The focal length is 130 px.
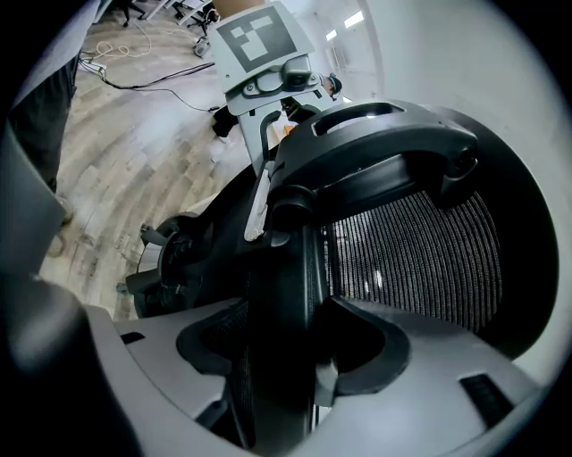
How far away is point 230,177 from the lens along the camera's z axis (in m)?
1.757

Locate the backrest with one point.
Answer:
[410,259]
